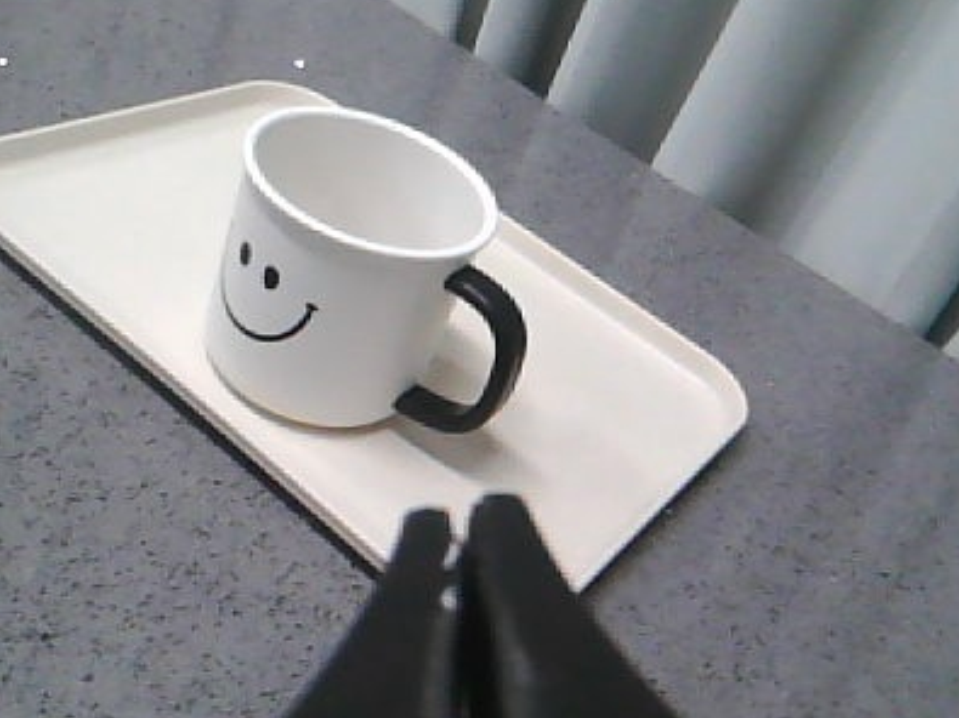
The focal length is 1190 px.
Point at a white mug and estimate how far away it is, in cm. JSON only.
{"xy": [309, 243], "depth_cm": 38.5}
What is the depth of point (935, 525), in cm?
51.5
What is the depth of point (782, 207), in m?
0.720
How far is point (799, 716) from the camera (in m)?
0.402
